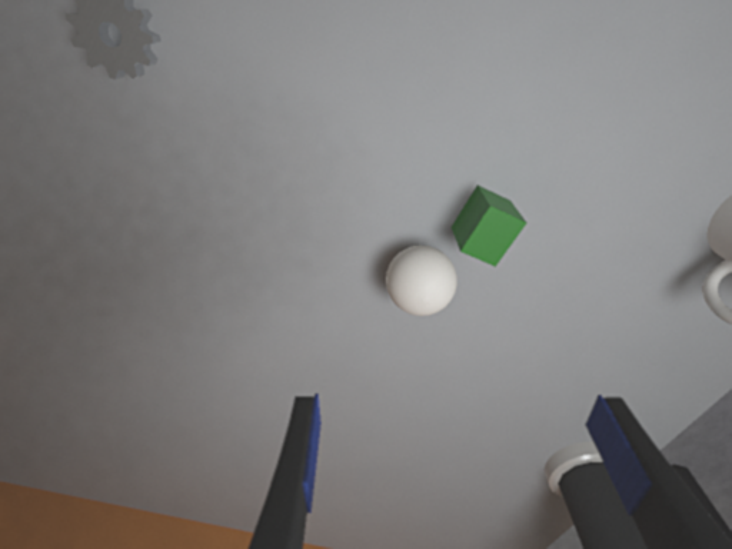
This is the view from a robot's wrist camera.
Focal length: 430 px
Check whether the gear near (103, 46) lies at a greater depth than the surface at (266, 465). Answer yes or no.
No
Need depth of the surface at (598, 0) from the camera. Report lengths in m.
About 0.281 m
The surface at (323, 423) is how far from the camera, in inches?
About 19.5 in
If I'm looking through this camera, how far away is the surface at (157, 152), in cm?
About 33.4 cm
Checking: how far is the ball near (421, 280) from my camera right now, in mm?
About 330 mm
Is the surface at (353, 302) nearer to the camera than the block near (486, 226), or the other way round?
The block near (486, 226)
